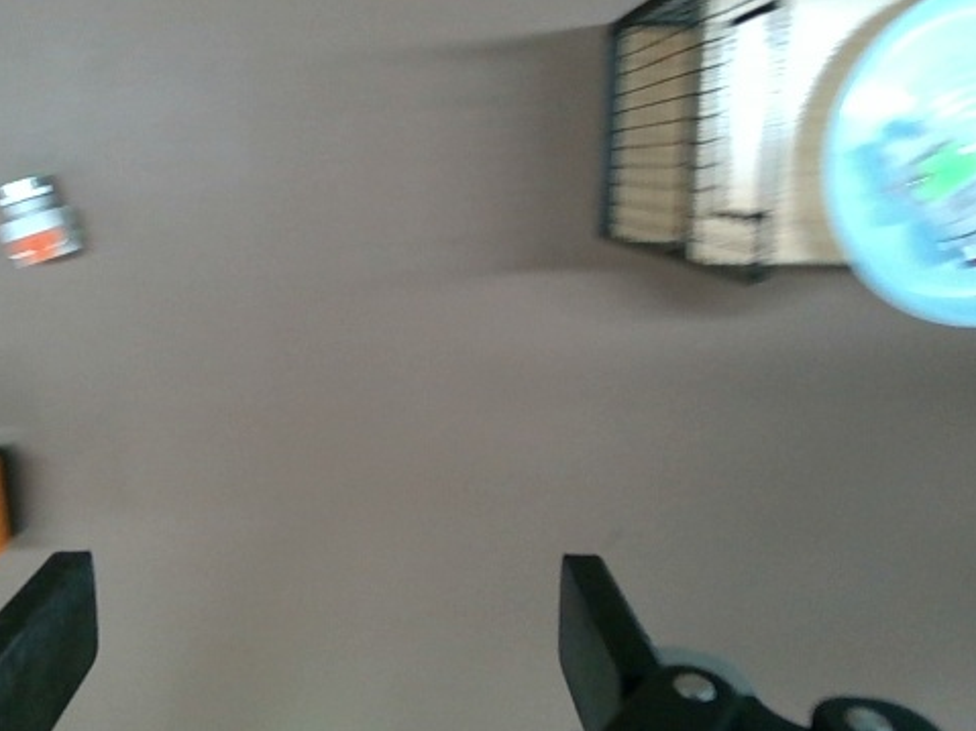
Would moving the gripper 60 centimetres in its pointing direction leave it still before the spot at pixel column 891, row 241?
No
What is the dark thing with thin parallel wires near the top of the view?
A wire basket
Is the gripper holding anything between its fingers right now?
No, it's empty.
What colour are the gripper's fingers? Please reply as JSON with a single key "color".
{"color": "black"}
